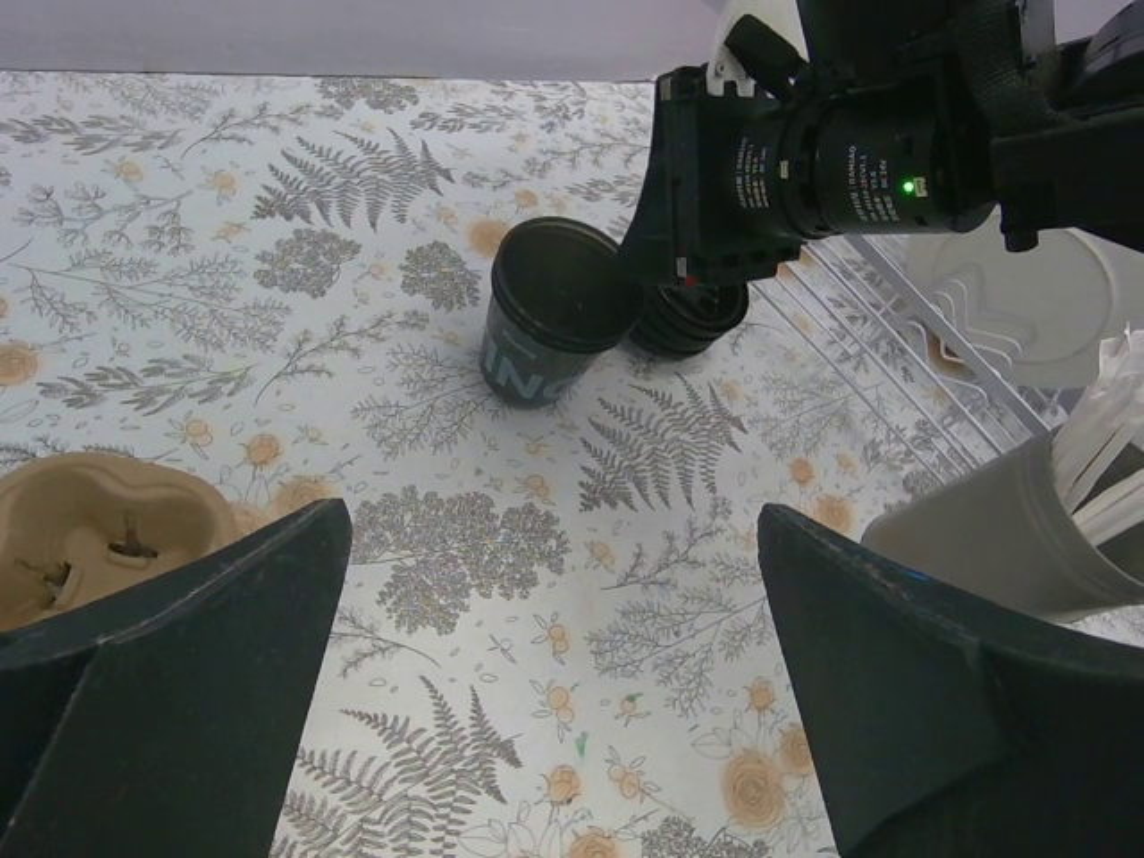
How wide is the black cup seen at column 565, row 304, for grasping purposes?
79 mm.
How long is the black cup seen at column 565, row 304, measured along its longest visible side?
113 mm.
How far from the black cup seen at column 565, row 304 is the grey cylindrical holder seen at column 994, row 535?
287 mm.
